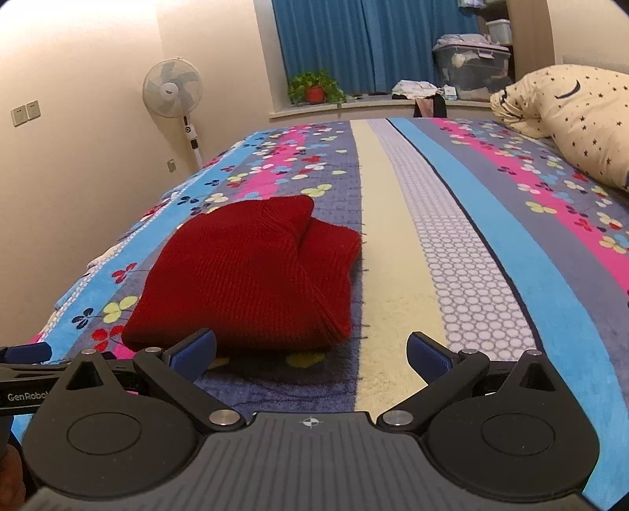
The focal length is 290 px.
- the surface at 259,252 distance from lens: 12.6 inches
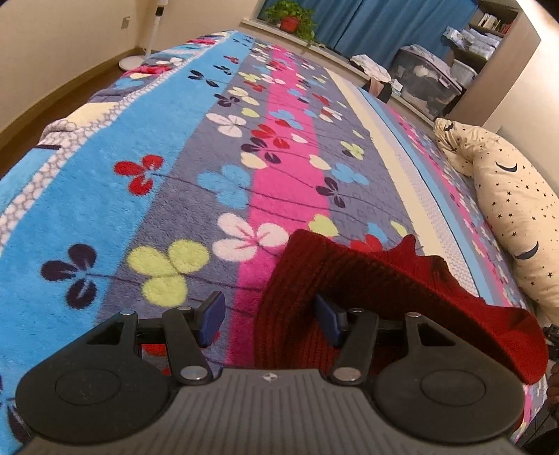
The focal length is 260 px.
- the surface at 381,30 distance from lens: 69.9 inches
